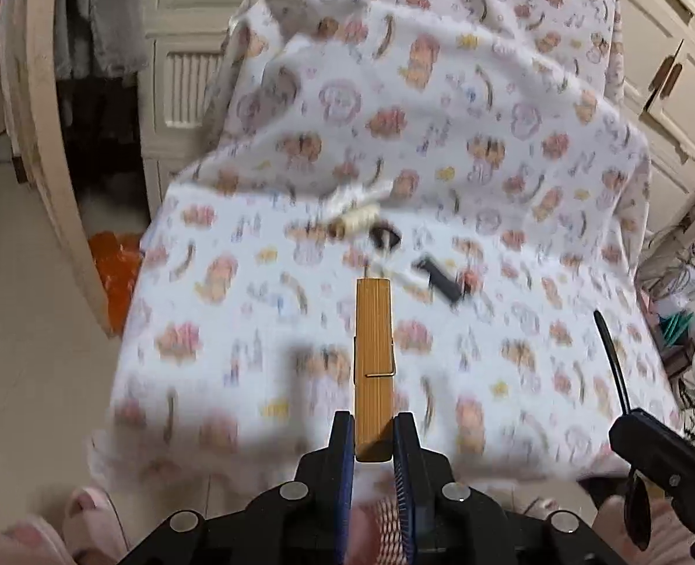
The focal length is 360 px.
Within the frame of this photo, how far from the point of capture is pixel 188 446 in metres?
0.19

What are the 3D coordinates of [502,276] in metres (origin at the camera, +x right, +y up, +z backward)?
(0.158, 0.009, -0.344)

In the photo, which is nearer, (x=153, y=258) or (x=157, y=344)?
(x=157, y=344)

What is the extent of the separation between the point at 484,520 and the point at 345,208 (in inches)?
11.23

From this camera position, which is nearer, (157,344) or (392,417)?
(392,417)

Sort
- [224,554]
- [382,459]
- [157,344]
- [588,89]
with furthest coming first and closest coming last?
[588,89] → [157,344] → [382,459] → [224,554]

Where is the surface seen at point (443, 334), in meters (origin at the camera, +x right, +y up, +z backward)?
(0.076, -0.040, -0.273)

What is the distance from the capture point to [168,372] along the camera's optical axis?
200 millimetres

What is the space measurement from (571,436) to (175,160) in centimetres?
74.1

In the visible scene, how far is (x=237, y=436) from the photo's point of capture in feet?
0.61

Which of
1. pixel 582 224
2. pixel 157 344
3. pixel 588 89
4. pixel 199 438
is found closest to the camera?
pixel 199 438

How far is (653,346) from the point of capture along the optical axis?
1.149 ft

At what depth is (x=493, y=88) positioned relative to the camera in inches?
10.15

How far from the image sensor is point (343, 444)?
94mm

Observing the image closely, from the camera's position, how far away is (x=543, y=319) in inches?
12.46

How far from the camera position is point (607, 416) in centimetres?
25.2

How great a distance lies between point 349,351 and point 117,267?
0.60 m

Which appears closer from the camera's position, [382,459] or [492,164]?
[382,459]

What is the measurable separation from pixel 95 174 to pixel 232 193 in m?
1.03

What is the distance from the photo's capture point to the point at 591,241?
0.37 meters

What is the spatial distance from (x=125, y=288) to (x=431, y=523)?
697mm

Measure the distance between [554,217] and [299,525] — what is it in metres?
0.40

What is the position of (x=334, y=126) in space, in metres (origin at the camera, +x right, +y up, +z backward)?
(-0.011, 0.125, -0.267)
